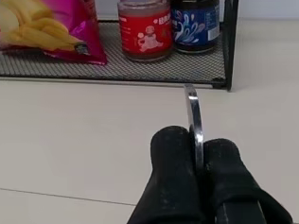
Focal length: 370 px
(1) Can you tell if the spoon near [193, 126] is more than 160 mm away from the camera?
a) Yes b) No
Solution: b)
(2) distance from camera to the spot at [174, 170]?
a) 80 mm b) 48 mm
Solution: a)
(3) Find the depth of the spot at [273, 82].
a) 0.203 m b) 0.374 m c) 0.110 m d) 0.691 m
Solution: b)
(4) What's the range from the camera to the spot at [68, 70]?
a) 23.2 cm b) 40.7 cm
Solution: b)
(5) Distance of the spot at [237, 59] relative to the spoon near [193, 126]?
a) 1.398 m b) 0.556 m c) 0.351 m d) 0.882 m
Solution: c)
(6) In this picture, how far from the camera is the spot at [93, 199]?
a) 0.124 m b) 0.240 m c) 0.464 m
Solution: b)
